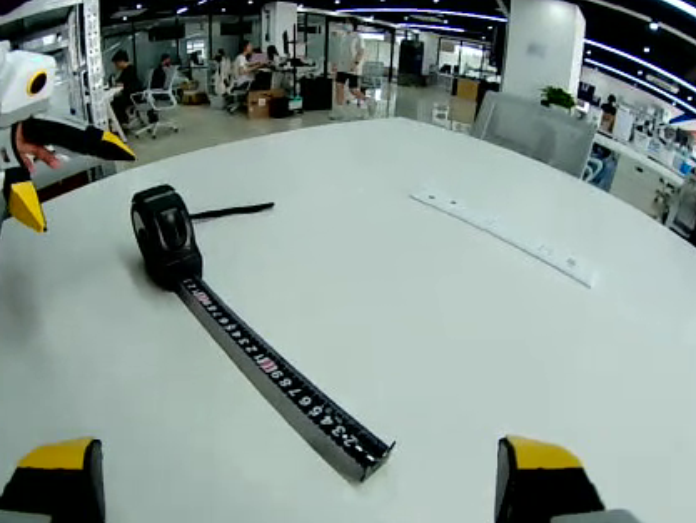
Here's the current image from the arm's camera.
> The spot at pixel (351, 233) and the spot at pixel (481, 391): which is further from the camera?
the spot at pixel (351, 233)
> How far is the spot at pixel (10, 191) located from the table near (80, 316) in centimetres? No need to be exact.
about 13 cm
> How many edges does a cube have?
Twelve edges
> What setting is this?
It is a large open office with people working at desks in the background.
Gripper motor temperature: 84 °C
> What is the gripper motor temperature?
84 °C
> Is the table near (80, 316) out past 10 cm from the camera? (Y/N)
Y
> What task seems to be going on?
The robot seems to be about to handle a tape measure that has been pulled partly open.
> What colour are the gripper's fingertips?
The fingertips are yellow and black.
